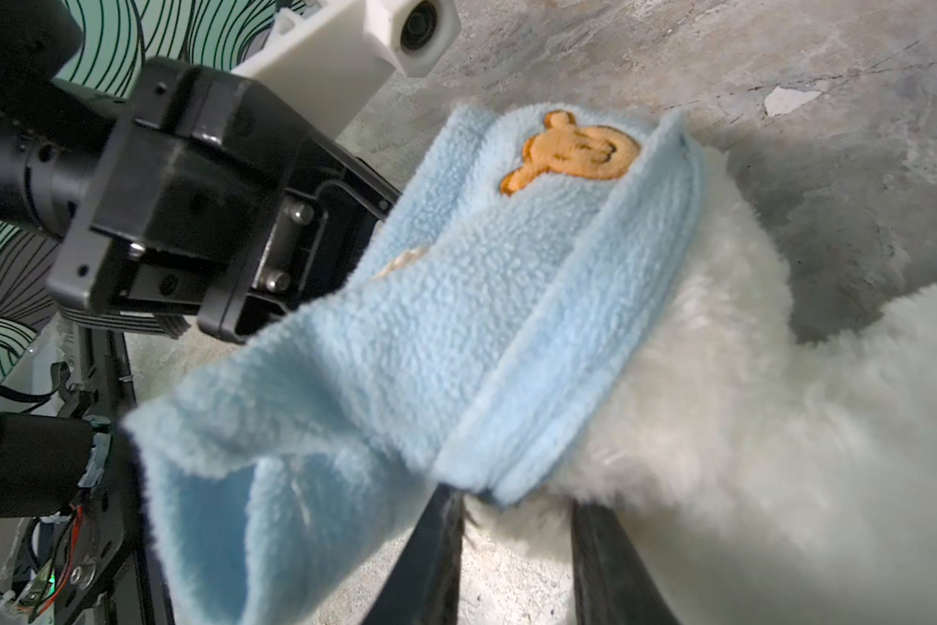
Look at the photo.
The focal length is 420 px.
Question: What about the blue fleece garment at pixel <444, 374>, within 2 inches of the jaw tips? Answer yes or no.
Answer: yes

